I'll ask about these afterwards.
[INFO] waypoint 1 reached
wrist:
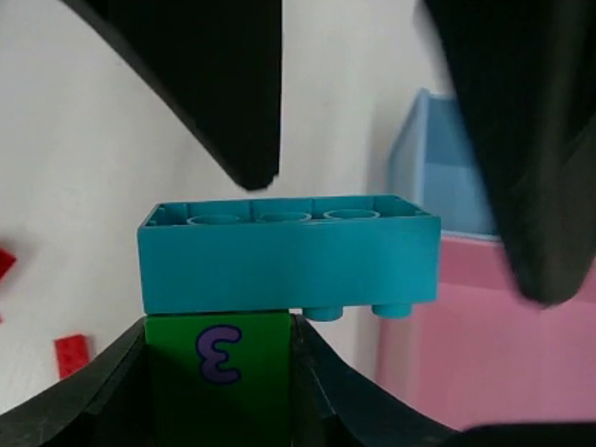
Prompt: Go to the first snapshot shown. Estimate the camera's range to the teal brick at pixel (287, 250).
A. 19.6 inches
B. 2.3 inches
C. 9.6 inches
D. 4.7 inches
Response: D.

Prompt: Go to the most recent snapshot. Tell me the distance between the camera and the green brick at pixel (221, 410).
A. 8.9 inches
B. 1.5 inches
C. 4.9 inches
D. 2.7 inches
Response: C.

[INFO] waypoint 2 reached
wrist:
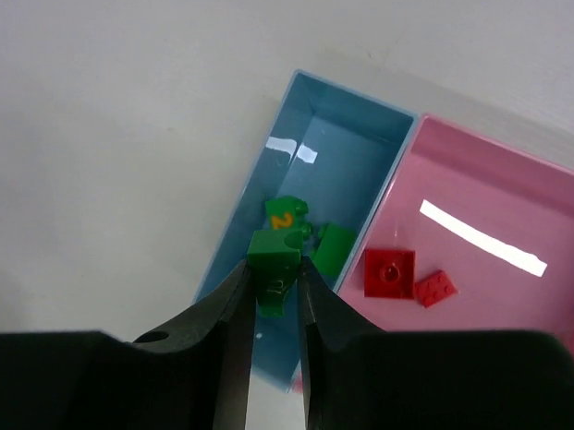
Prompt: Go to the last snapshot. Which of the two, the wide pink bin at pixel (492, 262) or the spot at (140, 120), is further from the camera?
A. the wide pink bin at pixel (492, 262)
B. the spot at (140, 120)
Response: B.

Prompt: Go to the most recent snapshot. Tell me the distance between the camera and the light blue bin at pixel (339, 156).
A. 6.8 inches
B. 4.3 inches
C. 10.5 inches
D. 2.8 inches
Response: C.

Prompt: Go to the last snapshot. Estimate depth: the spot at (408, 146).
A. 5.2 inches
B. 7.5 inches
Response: B.

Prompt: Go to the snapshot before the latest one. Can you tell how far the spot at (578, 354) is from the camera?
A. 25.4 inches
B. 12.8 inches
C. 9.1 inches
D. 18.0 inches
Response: B.

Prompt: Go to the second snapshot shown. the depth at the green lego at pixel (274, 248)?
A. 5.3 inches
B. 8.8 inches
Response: A.

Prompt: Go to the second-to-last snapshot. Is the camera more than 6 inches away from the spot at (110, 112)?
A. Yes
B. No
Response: A.

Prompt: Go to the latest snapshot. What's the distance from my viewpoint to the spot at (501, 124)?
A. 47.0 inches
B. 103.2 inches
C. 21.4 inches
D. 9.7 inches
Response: D.

